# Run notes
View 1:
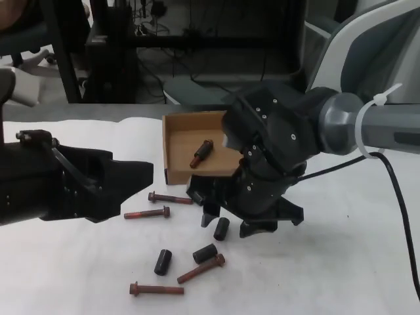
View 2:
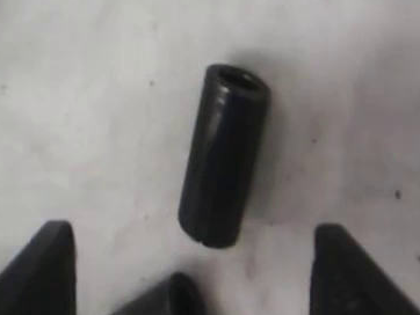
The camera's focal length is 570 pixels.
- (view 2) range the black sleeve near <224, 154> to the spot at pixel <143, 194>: 1.5 in
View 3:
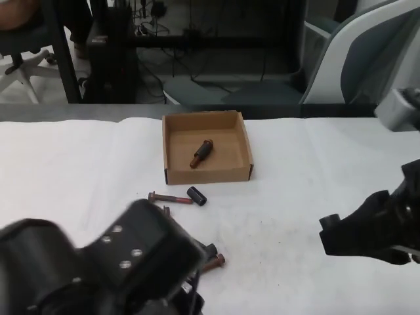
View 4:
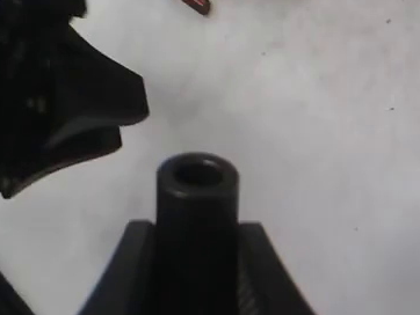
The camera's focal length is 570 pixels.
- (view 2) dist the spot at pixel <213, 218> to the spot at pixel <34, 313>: 2.3 in
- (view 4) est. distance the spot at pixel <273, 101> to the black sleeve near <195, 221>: 8.8 in
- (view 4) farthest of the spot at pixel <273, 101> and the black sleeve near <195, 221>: the spot at pixel <273, 101>
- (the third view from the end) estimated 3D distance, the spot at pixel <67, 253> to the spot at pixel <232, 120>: 1.8 in
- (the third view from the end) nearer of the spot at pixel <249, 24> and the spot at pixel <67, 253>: the spot at pixel <67, 253>
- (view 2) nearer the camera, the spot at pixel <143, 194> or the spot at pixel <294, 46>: the spot at pixel <294, 46>
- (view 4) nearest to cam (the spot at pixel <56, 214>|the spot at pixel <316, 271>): the spot at pixel <316, 271>
